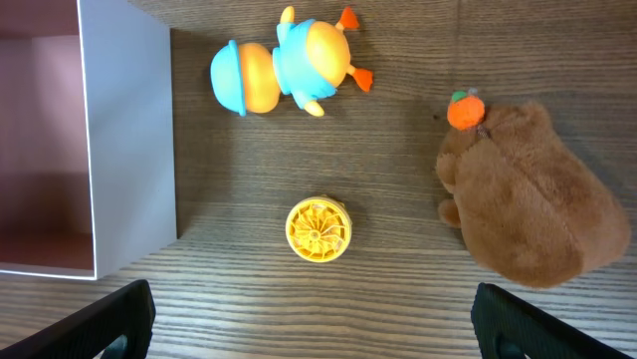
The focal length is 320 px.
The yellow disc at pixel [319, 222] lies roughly 154 mm from the fingertips.
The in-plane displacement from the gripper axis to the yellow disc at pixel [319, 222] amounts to 3 mm to the right and 63 mm down.
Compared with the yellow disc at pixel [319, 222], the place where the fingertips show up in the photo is lower.
